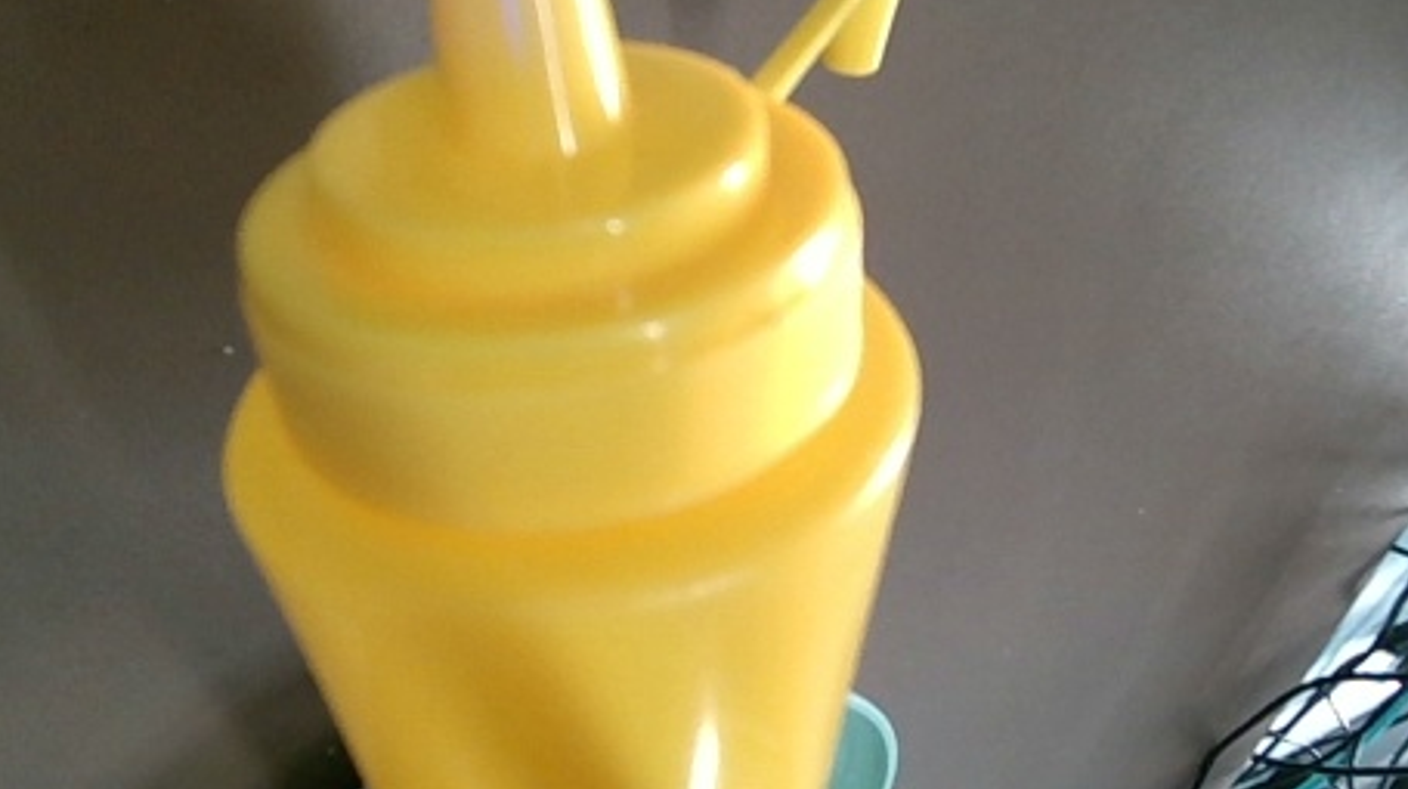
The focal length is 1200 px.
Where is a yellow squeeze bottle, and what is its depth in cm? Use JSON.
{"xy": [570, 431], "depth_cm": 6.8}
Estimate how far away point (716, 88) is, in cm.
8.1
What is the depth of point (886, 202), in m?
0.22
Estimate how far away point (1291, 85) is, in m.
0.27
